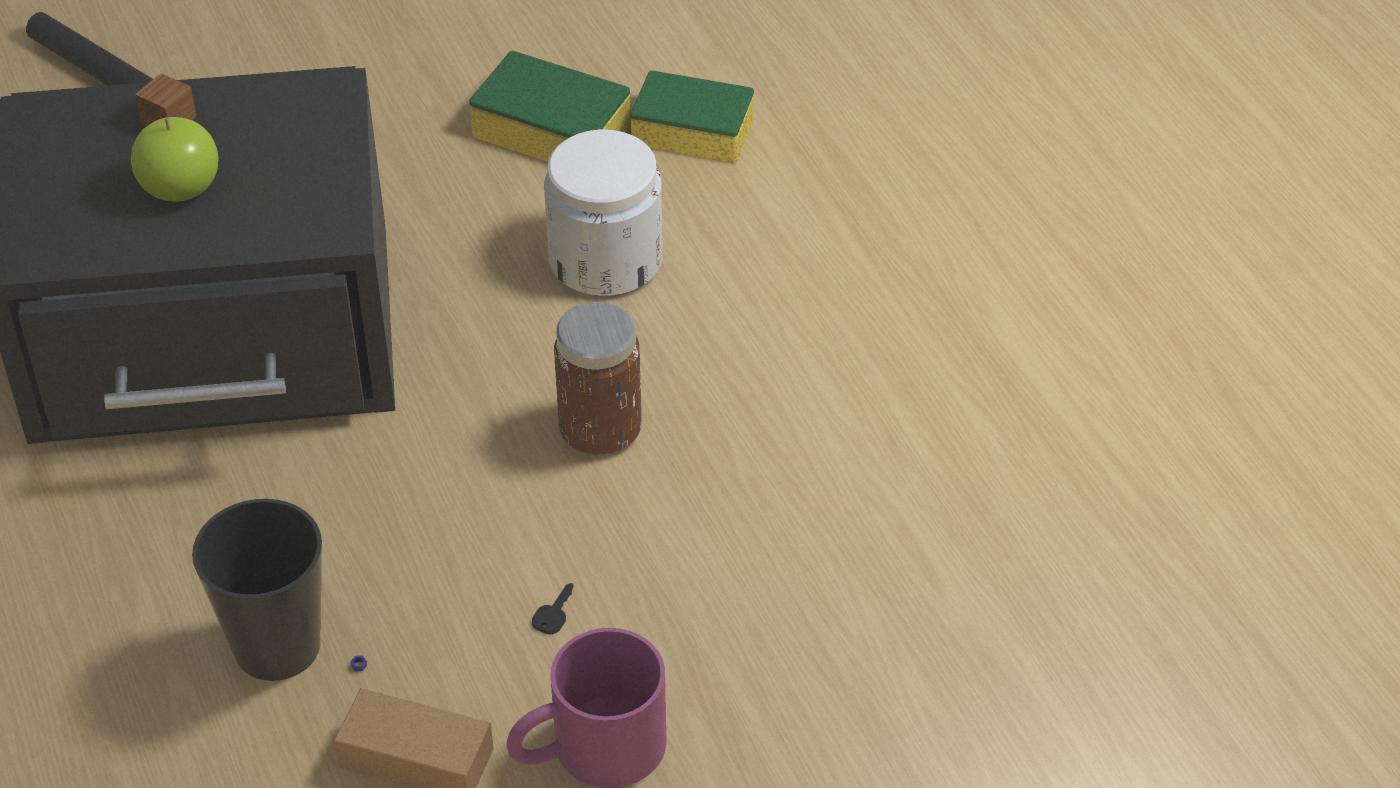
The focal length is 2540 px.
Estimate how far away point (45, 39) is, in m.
2.161
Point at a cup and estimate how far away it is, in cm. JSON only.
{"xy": [260, 564], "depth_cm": 172.7}
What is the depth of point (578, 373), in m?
1.796
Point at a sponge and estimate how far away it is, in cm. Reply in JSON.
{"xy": [693, 116], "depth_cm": 206.4}
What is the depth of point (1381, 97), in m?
2.132
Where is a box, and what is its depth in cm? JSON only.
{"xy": [412, 743], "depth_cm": 164.8}
